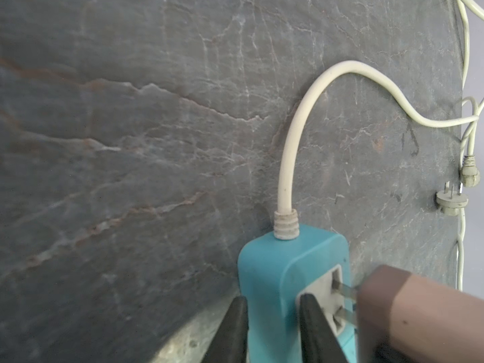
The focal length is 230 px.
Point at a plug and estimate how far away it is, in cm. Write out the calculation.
Position in the image: (470, 173)
Opposite edges: (469, 155), (469, 187)
Size in pixels = 187 − 155 = 32 px
True size ≈ 5.1 cm
Distance from the camera = focal length × true size / size in pixels = 230 × 5.1 / 32 = 36.7 cm
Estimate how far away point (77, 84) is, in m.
0.073
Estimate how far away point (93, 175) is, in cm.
7.6
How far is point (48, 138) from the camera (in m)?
0.069
